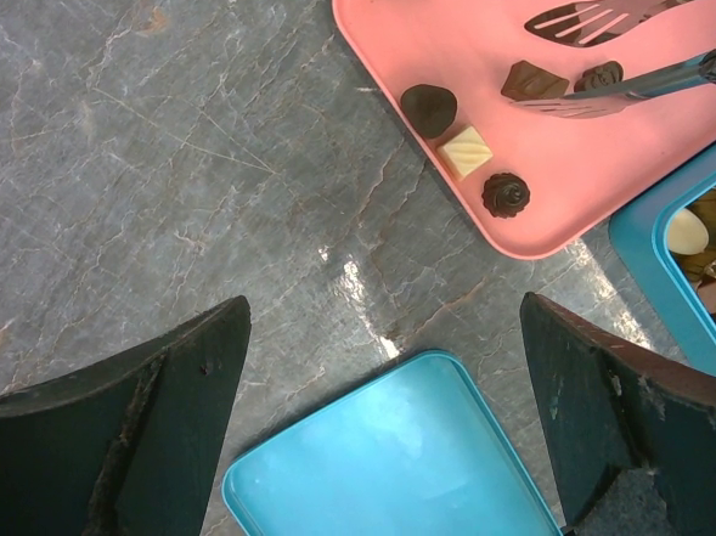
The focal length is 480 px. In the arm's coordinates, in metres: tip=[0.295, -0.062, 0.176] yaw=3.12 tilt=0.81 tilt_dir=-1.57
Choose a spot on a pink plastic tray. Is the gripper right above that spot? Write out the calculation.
Pink plastic tray: pixel (451, 32)
Going straight down, the gripper lands at: (393, 258)
Offset right in the image ≈ 0.038 m
Offset up in the image ≈ 0.143 m
Image right, in the arm's axes = (cos(yaw), sin(yaw)) = (cos(3.12), sin(3.12)) = (-1.000, 0.022)
Image up, in the arm's axes = (-sin(yaw), cos(yaw)) = (-0.022, -1.000)
Move = offset right × image right + offset up × image up = 0.038 × (-1.000, 0.022) + 0.143 × (-0.022, -1.000) = (-0.041, -0.142) m
New position = tip + move = (0.295, -0.062) + (-0.041, -0.142) = (0.254, -0.204) m
Distance to move = √((-0.041)² + (-0.142)²) = 0.148 m
Lined up (within 0.02 m)? 0.148 ≥ 0.02, so no
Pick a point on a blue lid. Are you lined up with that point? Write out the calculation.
Blue lid: pixel (409, 456)
Going straight down, the gripper lands at: (393, 258)
Offset right in the image ≈ 0.009 m
Offset up in the image ≈ -0.137 m
Image right, in the arm's axes = (cos(yaw), sin(yaw)) = (cos(3.12), sin(3.12)) = (-1.000, 0.022)
Image up, in the arm's axes = (-sin(yaw), cos(yaw)) = (-0.022, -1.000)
Move = offset right × image right + offset up × image up = 0.009 × (-1.000, 0.022) + (-0.137) × (-0.022, -1.000) = (-0.006, 0.137) m
New position = tip + move = (0.295, -0.062) + (-0.006, 0.137) = (0.289, 0.075) m
Distance to move = √((-0.006)² + 0.137²) = 0.137 m
Lined up (within 0.02 m)? 0.137 ≥ 0.02, so no
